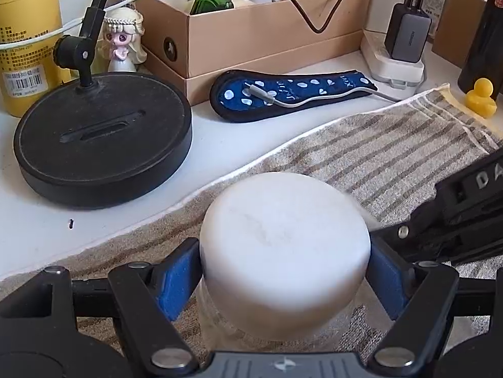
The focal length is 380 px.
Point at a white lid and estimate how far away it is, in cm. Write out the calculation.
Pixel: (285, 243)
Edge pixels: (202, 265), (369, 245)
Span in the image = √((369 − 202)² + (265 − 245)²) = 168 px
True span ≈ 5.5 cm
Depth = focal length × true span / span in the image = 380 × 5.5 / 168 = 12.4 cm
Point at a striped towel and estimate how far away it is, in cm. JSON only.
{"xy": [389, 151], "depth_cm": 34.9}
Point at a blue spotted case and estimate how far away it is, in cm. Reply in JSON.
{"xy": [288, 92], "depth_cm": 39.2}
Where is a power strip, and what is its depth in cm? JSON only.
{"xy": [395, 69], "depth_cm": 44.7}
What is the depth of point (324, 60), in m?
0.481
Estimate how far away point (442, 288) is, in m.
0.082
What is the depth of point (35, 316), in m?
0.070
